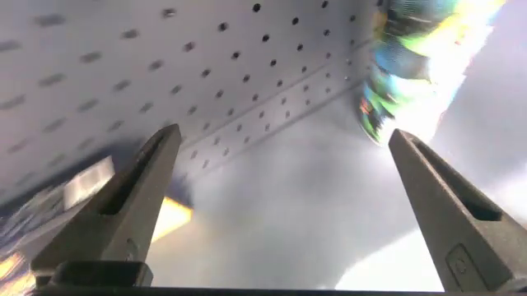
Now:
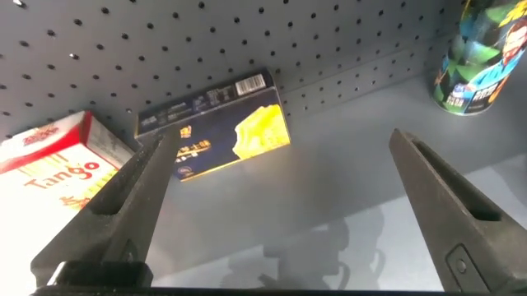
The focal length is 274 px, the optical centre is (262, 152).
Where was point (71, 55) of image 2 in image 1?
out of view
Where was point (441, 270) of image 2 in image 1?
on the gripper
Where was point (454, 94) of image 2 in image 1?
[383, 126]
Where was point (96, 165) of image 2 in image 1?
out of view
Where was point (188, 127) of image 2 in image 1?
[12, 257]
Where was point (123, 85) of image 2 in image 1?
out of view
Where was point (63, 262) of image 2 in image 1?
on the gripper
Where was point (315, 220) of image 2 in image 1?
out of view
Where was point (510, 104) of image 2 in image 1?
[450, 124]
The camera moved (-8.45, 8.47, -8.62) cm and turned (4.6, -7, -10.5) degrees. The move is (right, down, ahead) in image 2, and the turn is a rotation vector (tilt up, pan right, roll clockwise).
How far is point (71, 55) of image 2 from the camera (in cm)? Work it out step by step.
Match in image 1: out of view, so can't triangulate
Depth: about 23.8 cm
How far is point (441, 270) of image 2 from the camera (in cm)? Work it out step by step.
Match in image 1: it moves with the camera, so can't triangulate
Depth: about 8.7 cm
